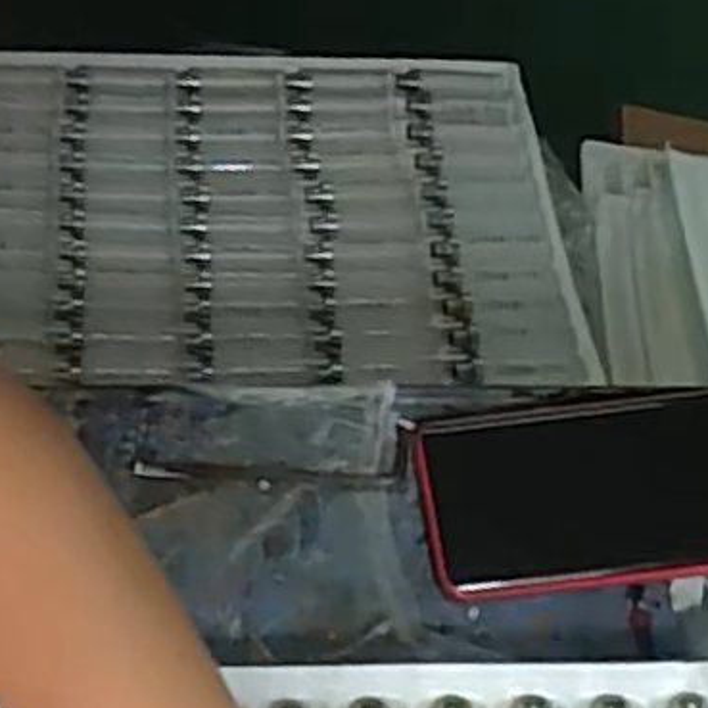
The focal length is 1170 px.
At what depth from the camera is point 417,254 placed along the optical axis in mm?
855

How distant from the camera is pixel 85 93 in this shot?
0.90m

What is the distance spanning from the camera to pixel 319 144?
0.90 metres

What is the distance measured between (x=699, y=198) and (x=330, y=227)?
31.1 centimetres

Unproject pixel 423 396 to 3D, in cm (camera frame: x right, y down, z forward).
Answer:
(2.9, 1.8, 49.3)

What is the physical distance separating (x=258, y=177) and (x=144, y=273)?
5.10 inches

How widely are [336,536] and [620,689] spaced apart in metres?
0.12

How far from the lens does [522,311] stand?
0.82m

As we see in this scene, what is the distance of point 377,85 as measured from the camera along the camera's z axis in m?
0.94

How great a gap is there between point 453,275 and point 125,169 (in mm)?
255

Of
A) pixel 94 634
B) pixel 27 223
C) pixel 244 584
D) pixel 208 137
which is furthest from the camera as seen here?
pixel 208 137

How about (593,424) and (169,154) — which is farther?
(169,154)

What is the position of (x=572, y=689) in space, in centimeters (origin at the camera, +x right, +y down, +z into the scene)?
(7.4, 11.4, 40.3)

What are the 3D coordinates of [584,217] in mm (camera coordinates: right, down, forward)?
(182, -108, 933)

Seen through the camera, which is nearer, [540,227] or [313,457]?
[313,457]

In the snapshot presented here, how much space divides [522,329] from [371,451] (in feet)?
1.16

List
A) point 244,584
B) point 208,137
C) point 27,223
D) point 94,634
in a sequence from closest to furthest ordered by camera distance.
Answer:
1. point 94,634
2. point 244,584
3. point 27,223
4. point 208,137

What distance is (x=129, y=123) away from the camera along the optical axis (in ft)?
2.91

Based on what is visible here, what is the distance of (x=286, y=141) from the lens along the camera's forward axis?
904 millimetres

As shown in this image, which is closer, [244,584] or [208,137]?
[244,584]

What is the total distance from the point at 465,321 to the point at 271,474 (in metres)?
0.37

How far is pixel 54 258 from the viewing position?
80.1 cm

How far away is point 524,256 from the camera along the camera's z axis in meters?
0.85
